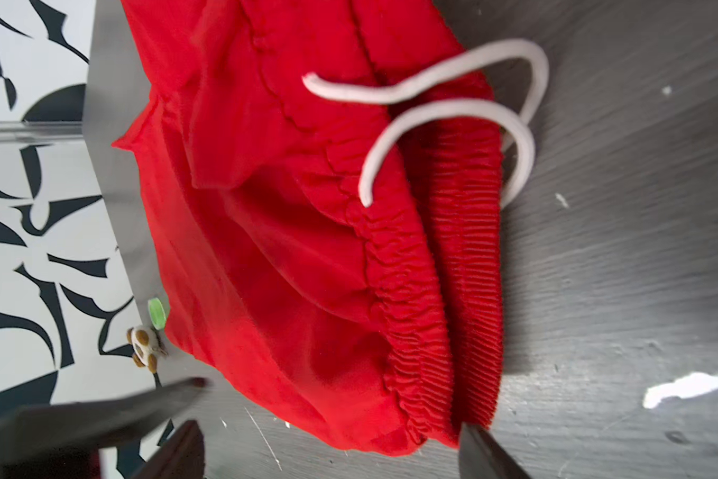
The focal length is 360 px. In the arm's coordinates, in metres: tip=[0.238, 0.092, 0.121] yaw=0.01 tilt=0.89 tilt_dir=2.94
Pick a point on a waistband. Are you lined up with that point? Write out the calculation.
Waistband: at (466, 274)
Spot straight below the gripper: (490, 322)
Error right in the picture ≈ -0.013 m
Error up in the picture ≈ 0.017 m
Picture right, in the arm's axes = (cos(yaw), sin(yaw)) = (cos(0.01), sin(0.01)) = (1.000, 0.010)
Picture up, in the arm's axes = (-sin(yaw), cos(yaw)) = (-0.010, 1.000)
Move = error right · picture right + error up · picture up = -0.013 · (1.000, 0.010) + 0.017 · (-0.010, 1.000) = (-0.013, 0.017) m
New position = tip + move = (0.238, 0.092) + (-0.013, 0.017) = (0.225, 0.109) m
Length of the move = √((-0.013)² + 0.017²) = 0.021 m
Lined up (within 0.02 m)? 0.021 ≥ 0.02, so no
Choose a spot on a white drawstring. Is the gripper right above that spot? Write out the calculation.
White drawstring: at (394, 136)
Spot straight below the gripper: (490, 322)
Error right in the picture ≈ -0.037 m
Error up in the picture ≈ 0.070 m
Picture right, in the arm's axes = (cos(yaw), sin(yaw)) = (cos(0.01), sin(0.01)) = (1.000, 0.010)
Picture up, in the arm's axes = (-sin(yaw), cos(yaw)) = (-0.010, 1.000)
Move = error right · picture right + error up · picture up = -0.037 · (1.000, 0.010) + 0.070 · (-0.010, 1.000) = (-0.038, 0.070) m
New position = tip + move = (0.238, 0.092) + (-0.038, 0.070) = (0.200, 0.162) m
Length of the move = √((-0.038)² + 0.070²) = 0.080 m
Lined up (within 0.02 m)? 0.080 ≥ 0.02, so no
